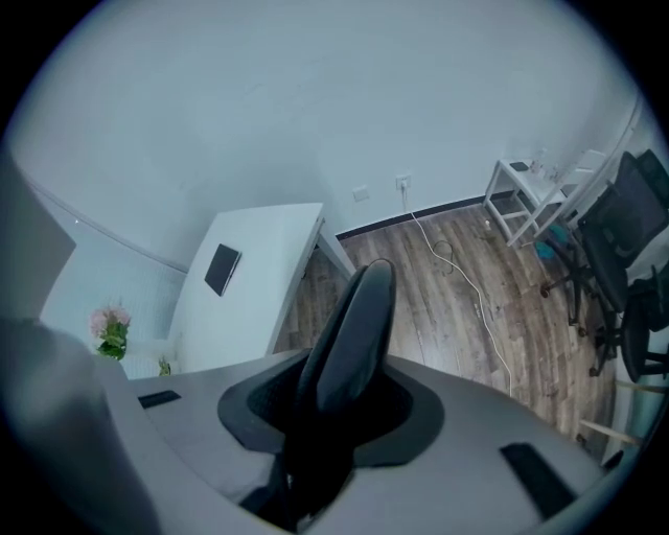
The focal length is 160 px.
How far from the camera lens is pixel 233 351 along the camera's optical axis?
33.4 cm

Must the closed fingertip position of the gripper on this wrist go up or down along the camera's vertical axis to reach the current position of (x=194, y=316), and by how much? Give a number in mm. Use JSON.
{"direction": "down", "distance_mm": 106}

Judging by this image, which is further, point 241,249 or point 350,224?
point 350,224

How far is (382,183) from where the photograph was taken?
83.0cm

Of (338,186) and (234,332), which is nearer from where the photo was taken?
(234,332)

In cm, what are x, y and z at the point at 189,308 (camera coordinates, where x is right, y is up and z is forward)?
(-56.5, -14.3, 48.0)

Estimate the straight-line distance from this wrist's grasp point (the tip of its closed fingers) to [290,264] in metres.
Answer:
0.28

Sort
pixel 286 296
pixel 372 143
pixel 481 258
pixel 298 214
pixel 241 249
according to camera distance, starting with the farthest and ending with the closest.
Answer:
pixel 481 258
pixel 372 143
pixel 241 249
pixel 298 214
pixel 286 296

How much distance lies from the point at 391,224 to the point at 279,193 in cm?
83.3

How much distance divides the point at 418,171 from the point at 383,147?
283 mm

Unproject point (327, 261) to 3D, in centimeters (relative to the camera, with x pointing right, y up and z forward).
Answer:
(-5.7, 8.2, 126.4)

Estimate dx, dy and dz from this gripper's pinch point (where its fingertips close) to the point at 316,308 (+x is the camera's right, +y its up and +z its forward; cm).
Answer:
(-13.1, -22.1, 104.5)

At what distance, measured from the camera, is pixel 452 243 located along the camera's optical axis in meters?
0.97

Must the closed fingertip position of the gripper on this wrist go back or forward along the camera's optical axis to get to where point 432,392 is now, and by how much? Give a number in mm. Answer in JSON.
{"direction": "back", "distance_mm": 51}

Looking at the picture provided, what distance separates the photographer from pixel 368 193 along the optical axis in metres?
0.89

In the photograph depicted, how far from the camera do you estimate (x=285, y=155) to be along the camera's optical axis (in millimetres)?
616

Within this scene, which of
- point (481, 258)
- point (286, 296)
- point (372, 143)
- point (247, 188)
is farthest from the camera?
point (481, 258)

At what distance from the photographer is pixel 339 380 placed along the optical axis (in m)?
0.06

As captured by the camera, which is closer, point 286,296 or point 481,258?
point 286,296

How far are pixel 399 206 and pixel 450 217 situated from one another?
1.451ft

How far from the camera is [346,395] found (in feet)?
0.20

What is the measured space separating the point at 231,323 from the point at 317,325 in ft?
2.58

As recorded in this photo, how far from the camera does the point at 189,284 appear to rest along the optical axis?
1.763 ft

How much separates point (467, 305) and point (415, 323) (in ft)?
1.19

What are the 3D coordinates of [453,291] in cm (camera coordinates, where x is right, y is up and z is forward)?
(75.8, -12.2, 87.2)

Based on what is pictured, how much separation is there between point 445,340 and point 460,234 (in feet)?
2.46

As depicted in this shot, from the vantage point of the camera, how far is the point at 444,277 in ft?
3.02
